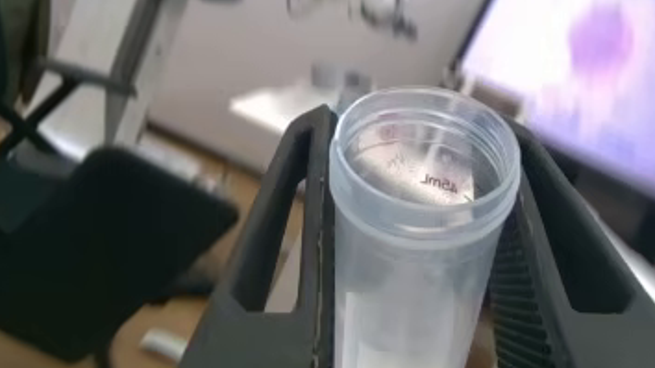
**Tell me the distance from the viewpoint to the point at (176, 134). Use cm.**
321.6 centimeters.

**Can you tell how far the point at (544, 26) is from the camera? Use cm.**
250.0 centimeters.

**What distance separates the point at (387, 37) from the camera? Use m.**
2.927 meters.

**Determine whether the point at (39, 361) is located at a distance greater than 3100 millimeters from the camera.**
No.

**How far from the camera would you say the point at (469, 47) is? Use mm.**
2575 millimeters.

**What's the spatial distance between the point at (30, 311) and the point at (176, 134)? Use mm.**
2396 millimeters.

